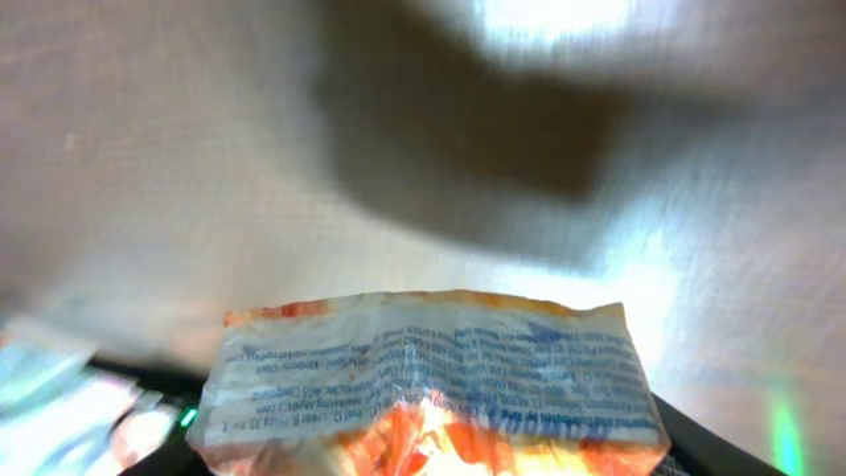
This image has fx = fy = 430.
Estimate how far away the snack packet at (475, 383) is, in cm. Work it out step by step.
True size ≈ 6.9 cm
Edge pixels: (206, 383), (645, 383)
Size in the image = 645 - 206 = 439 px
Depth = focal length × true size / size in the image = 430 × 6.9 / 439 = 6.8 cm
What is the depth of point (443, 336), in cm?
6.9
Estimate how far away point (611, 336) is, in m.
0.072
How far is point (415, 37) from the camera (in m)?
0.066
